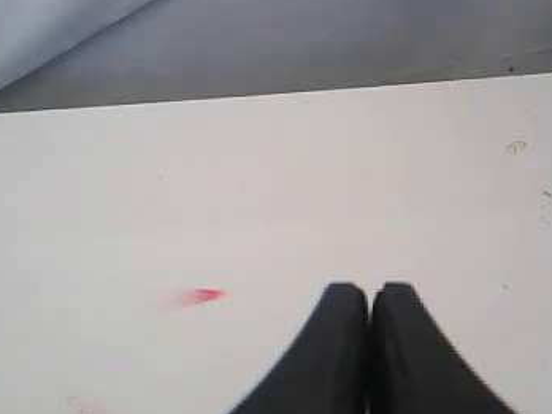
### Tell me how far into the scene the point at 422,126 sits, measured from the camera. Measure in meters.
Roughly 0.612 m.

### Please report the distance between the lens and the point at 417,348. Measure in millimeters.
It's 93 mm away.

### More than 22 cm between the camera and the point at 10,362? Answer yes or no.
yes

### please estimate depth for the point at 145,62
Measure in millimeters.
Estimated at 1016 mm.

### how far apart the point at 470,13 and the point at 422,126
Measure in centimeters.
Roughly 36.6 cm in a straight line.

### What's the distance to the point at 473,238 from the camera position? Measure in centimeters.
Roughly 47.5 cm.

